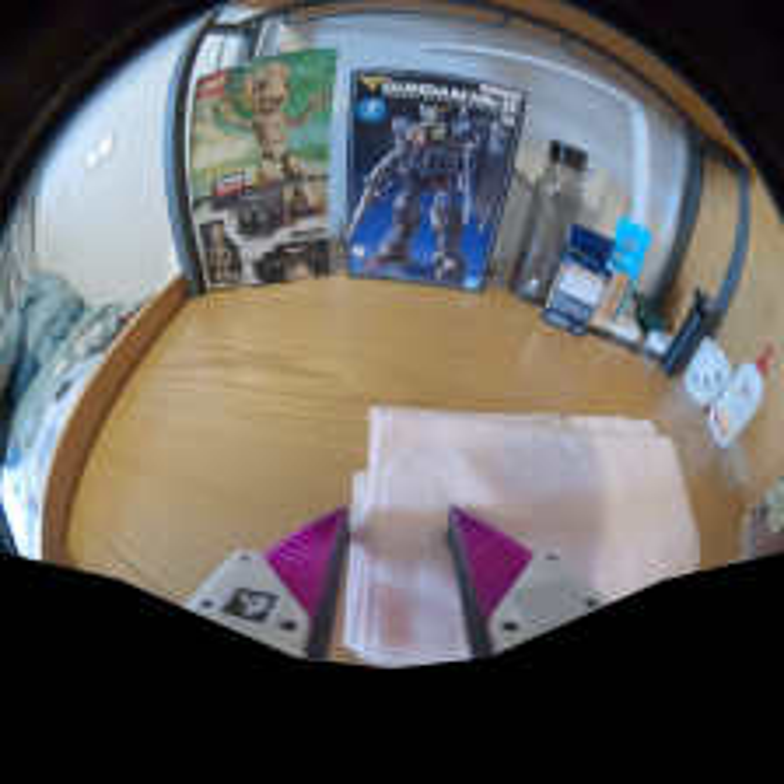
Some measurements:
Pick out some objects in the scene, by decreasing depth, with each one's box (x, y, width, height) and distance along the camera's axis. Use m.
dark blue small box: [542, 224, 70, 112], 0.314 m
gray water bottle: [508, 140, 80, 164], 0.295 m
blue Gundam model box: [346, 70, 182, 220], 0.266 m
pink folded towel: [343, 410, 357, 255], 0.208 m

